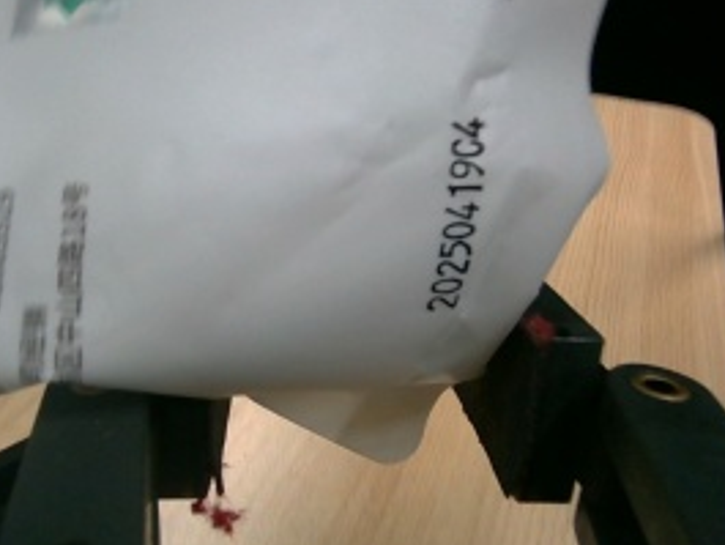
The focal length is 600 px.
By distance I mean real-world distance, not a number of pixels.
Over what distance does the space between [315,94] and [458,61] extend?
0.63 inches

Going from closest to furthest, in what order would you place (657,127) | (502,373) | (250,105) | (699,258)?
(250,105) → (502,373) → (699,258) → (657,127)

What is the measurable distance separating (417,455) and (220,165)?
14.4cm

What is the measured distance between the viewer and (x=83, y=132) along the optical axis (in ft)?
0.216

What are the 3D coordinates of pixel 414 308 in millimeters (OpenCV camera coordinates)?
(6, 4, 72)

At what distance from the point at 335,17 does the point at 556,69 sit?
2.6 cm

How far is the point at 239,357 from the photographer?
0.067m

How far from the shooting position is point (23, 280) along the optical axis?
6.6 centimetres

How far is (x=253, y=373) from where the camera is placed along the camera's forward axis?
2.74 inches

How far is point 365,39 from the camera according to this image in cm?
6.5

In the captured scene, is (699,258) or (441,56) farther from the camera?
(699,258)

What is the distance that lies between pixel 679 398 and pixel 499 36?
4.7 centimetres

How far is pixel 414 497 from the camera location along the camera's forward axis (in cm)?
17.6

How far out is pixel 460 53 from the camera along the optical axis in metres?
0.066

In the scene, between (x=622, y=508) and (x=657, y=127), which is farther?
(x=657, y=127)

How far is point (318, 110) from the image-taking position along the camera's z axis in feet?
0.208

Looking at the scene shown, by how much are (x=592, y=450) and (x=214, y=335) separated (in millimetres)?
50

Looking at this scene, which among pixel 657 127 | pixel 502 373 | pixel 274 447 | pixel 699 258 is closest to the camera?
pixel 502 373

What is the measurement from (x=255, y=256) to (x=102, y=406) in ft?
0.079

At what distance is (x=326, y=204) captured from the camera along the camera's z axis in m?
0.065

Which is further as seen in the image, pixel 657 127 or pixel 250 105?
pixel 657 127

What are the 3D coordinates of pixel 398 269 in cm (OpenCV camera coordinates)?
(0.4, 0.0, 6.9)

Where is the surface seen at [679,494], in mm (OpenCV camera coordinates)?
(29, 21, 60)
